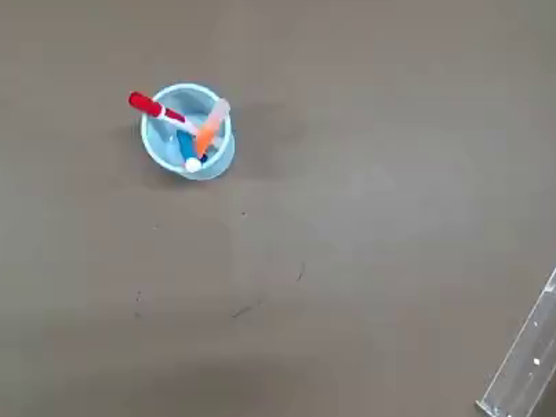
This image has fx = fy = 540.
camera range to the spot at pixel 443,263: 62.7 cm
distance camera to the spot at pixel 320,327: 62.7 cm
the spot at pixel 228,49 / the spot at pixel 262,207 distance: 19.5 cm
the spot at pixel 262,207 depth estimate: 64.0 cm
